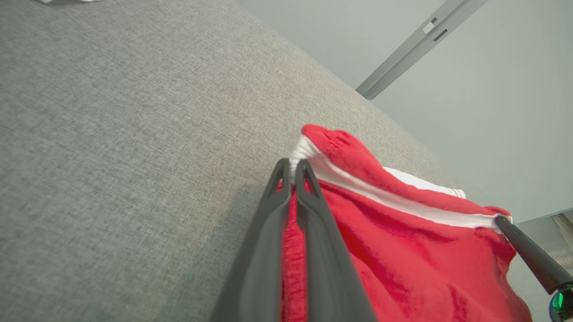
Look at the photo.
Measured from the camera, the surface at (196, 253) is 111 millimetres away.
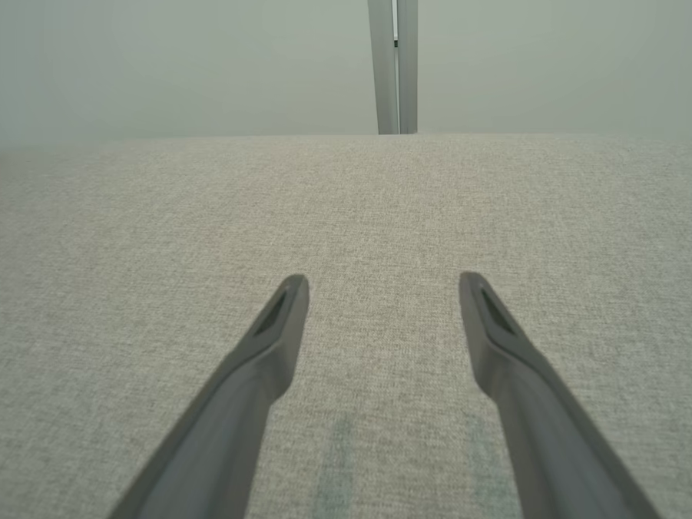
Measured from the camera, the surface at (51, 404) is 164 millimetres away.
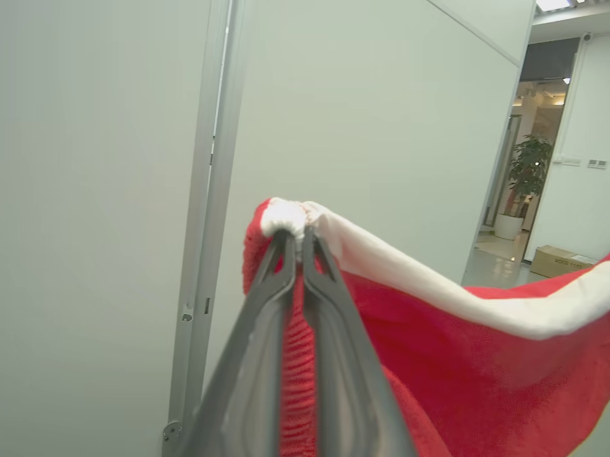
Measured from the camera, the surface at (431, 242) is 1052 millimetres away.
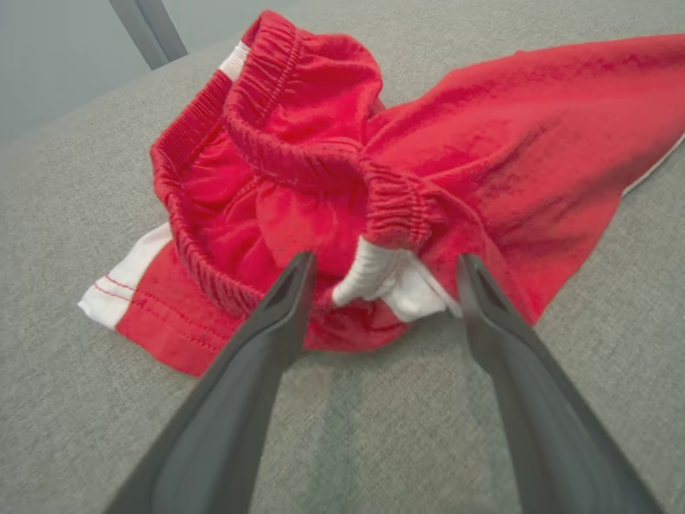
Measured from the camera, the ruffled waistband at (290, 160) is 134 millimetres away.
